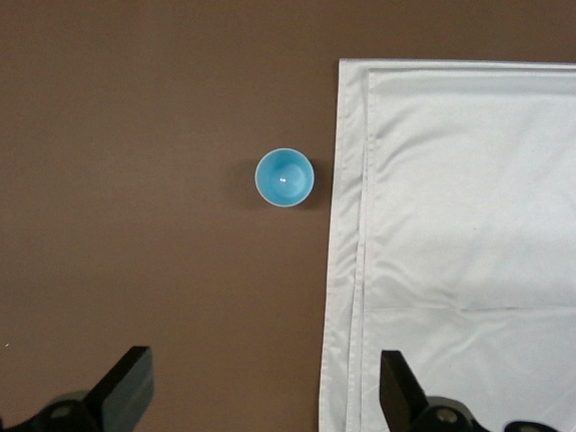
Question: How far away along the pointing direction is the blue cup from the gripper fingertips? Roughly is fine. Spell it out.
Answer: forty-two centimetres

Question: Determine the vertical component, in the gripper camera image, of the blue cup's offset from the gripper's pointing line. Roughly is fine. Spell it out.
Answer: up: nine centimetres

